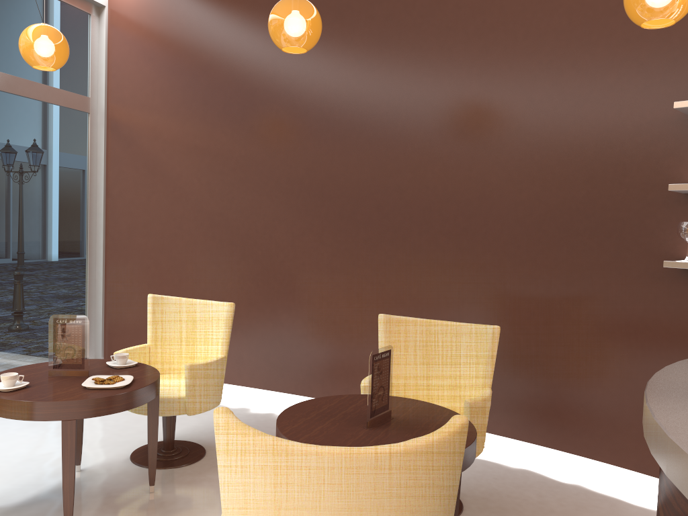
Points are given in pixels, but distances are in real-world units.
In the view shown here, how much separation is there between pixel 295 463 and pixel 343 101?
3685 mm

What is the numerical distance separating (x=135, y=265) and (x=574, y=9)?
4209 mm

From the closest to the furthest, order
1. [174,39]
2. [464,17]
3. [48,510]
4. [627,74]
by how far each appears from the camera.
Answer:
[48,510] → [627,74] → [464,17] → [174,39]

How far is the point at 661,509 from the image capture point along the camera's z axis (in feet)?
5.26

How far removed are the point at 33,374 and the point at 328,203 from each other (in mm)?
2477

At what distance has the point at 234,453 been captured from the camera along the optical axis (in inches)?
63.1

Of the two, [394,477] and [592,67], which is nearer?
[394,477]

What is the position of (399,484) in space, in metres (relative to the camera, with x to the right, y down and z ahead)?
(0.14, 0.58, 1.53)

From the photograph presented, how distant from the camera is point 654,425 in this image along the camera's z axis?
4.82 feet

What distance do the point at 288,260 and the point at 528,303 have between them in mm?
1984

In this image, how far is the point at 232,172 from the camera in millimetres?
5181

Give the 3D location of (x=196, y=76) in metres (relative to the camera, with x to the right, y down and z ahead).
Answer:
(-1.31, -1.60, 5.27)

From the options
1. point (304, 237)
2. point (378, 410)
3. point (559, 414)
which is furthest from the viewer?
point (304, 237)

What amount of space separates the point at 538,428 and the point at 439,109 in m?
2.35

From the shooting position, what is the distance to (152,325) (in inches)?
163

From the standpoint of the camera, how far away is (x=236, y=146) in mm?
5156

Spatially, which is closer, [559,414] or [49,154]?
[559,414]

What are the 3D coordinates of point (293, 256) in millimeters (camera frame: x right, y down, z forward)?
(-419, -8, 4982)

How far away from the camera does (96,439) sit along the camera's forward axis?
4.14m

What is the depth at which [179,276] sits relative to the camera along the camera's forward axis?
17.8 feet

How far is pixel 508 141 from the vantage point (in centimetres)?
411

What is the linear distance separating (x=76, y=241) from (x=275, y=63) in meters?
2.45

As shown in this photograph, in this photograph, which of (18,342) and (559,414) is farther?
(18,342)
